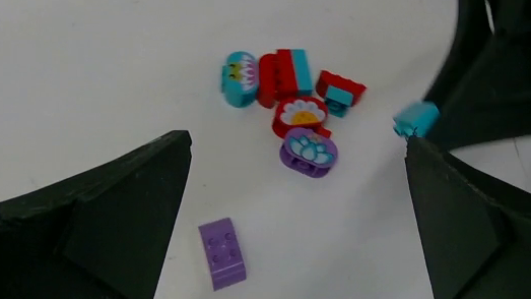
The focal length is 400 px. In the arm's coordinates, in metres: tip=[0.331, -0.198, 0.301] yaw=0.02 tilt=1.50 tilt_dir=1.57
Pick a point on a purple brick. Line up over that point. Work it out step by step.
Purple brick: pixel (224, 258)
Spot straight below the gripper: (222, 281)
Error right in the picture ≈ -0.002 m
Error up in the picture ≈ 0.019 m
Picture right, in the arm's axes = (cos(yaw), sin(yaw)) = (cos(0.02), sin(0.02)) = (1.000, 0.020)
Picture up, in the arm's axes = (-sin(yaw), cos(yaw)) = (-0.020, 1.000)
Move = error right × picture right + error up × picture up = -0.002 × (1.000, 0.020) + 0.019 × (-0.020, 1.000) = (-0.002, 0.019) m
Goal = tip + move = (0.331, -0.198) + (-0.002, 0.019) = (0.329, -0.179) m
Length of the move = √((-0.002)² + 0.019²) = 0.019 m
Lined up already (within 0.02 m)? 0.019 < 0.02, so yes
